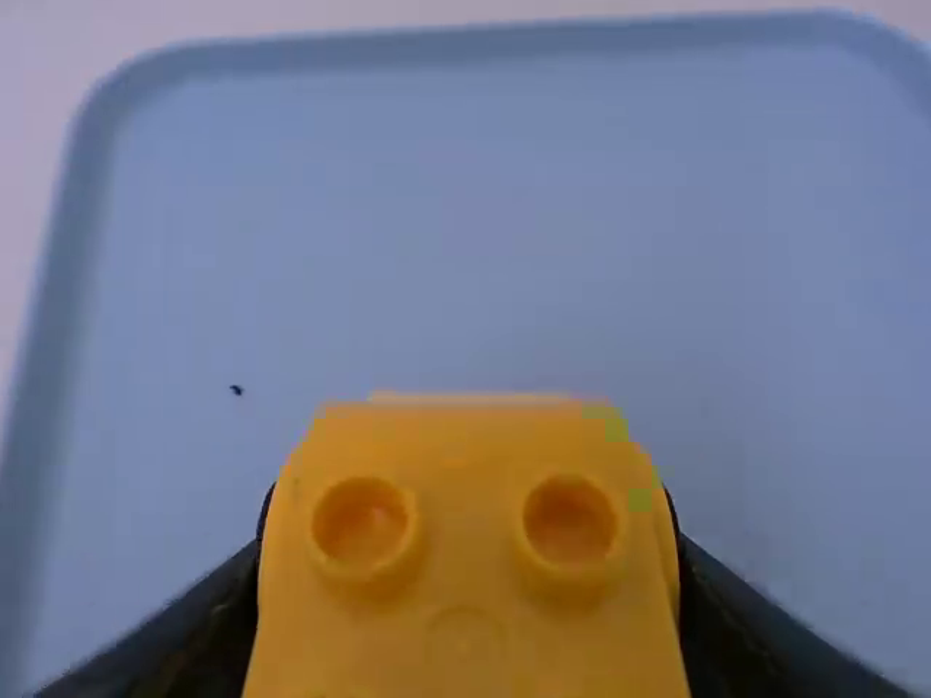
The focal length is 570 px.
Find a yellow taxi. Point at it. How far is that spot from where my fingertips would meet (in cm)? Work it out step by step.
Where the fingertips would meet: pixel (471, 564), depth ≈ 9.5 cm
Yellow taxi: pixel (467, 633), depth ≈ 6.7 cm
Ahead = object depth - fingertip depth = 6.7 - 9.5 = -2.8 cm
Right of the fingertips ≈ -0.1 cm
Down from the fingertips ≈ -0.2 cm
Total distance = √(ahead² + right² + down²) = √((-2.8)² + (-0.1)² + (-0.2)²) = 2.8 cm
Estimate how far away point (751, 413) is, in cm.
14.3
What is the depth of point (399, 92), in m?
0.187
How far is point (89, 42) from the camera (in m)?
0.196
